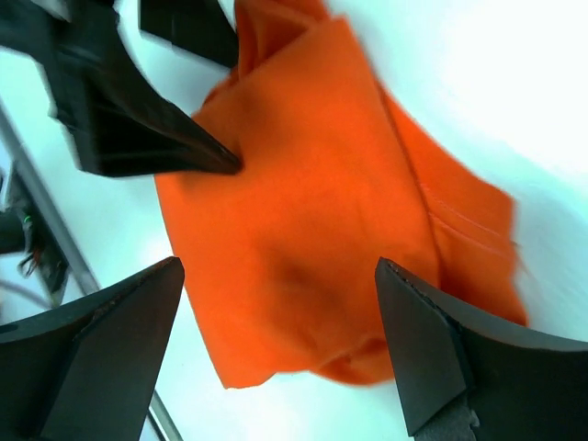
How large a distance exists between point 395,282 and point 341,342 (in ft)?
0.314

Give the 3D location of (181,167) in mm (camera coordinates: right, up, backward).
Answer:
(-68, 35, -216)

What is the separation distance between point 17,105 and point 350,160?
585 millimetres

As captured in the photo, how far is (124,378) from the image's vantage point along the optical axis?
0.325ft

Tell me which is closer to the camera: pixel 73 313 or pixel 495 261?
pixel 73 313

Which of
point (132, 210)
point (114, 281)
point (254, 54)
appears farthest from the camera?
point (114, 281)

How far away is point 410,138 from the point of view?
19.6 cm

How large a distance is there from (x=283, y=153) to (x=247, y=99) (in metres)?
0.044

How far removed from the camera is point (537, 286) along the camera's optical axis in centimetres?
17.4

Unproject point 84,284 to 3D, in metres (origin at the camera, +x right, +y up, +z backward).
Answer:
(-0.278, -0.077, -0.472)

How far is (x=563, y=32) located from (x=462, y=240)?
10.2 centimetres

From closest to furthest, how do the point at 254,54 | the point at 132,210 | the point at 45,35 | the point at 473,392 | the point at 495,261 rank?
the point at 473,392
the point at 45,35
the point at 495,261
the point at 254,54
the point at 132,210

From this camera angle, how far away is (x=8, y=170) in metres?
0.573

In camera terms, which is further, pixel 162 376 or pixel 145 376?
pixel 162 376

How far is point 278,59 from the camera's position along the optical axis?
210 millimetres

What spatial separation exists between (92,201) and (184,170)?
277 millimetres

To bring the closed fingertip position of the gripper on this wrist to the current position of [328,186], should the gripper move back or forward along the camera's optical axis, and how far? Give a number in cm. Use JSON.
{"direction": "forward", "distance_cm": 5.5}

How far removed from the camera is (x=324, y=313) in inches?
8.39

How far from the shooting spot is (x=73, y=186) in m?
0.459

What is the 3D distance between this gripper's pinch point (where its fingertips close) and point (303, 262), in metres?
0.069

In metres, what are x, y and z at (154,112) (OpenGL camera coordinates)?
(-0.063, 0.051, -0.162)

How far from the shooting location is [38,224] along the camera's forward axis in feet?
1.702

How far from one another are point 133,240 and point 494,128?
0.349 metres

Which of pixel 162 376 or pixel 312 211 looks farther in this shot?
pixel 162 376

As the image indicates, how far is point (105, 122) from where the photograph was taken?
17.1 cm

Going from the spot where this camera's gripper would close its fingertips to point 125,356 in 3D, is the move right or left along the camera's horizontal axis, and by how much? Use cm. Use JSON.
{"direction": "left", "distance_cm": 4.1}

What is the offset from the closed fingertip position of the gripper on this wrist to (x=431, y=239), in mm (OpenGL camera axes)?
(78, 10, -38)
